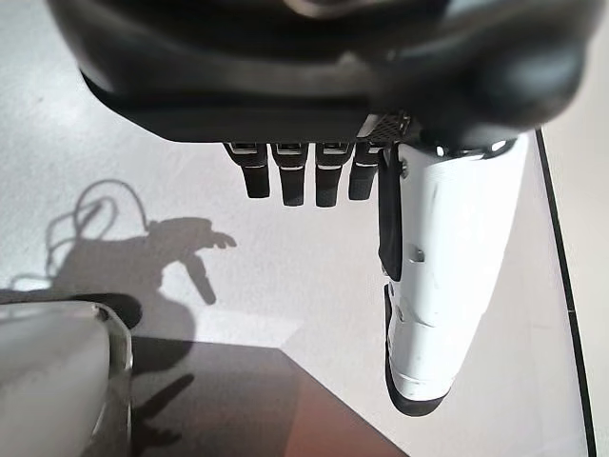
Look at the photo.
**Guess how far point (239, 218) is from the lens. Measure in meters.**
about 0.659 m

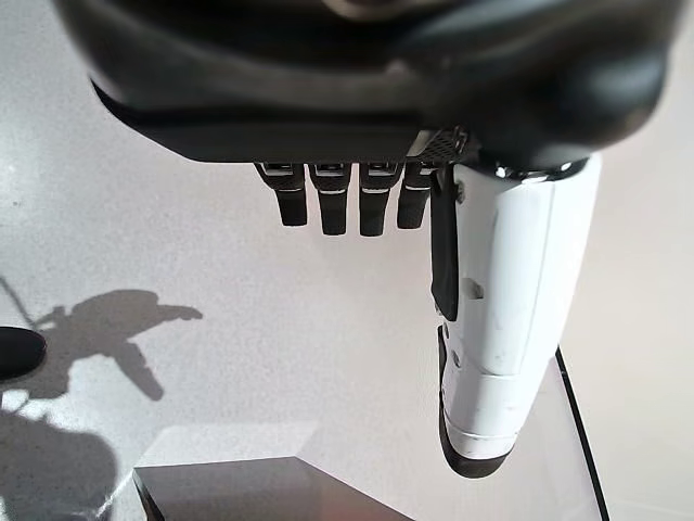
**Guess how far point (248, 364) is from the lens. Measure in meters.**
about 0.667 m

